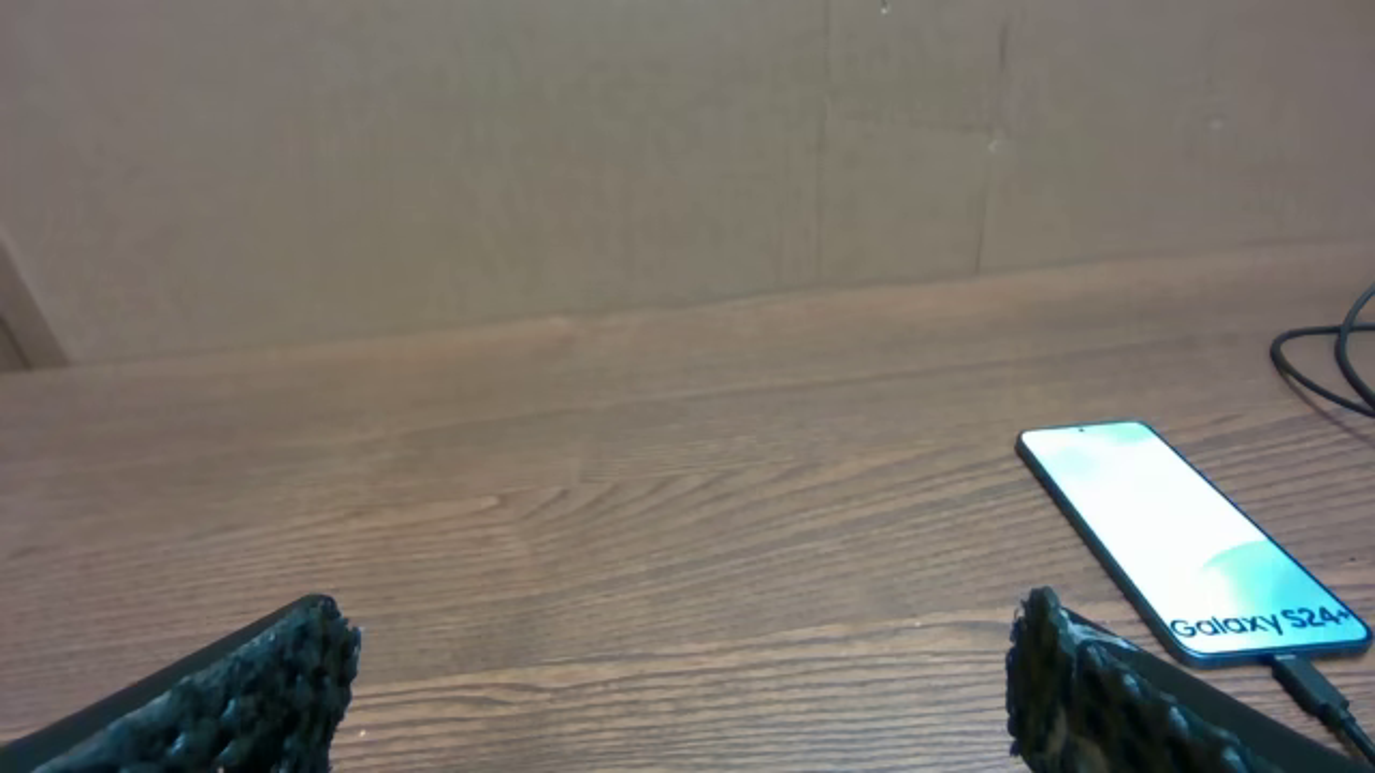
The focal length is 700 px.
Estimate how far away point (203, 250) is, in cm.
57.8
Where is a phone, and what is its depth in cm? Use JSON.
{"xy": [1234, 604], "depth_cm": 28.7}
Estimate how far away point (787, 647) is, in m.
0.295
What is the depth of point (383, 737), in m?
0.273
